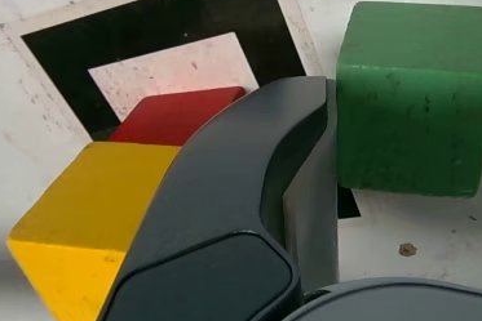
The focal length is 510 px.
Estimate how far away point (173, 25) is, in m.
0.168
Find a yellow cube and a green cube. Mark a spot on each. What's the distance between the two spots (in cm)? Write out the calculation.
Yellow cube: pixel (70, 243), depth: about 12.7 cm
Green cube: pixel (418, 68), depth: about 11.9 cm
Difference across the image: about 9.6 cm
Depth difference = 12.7 - 11.9 = 0.8 cm
Distance = sqrt(difference across the image^2 + depth difference^2) = sqrt(9.6^2 + 0.8^2) = 9.6 cm
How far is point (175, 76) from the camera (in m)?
0.182
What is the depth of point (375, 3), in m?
0.150
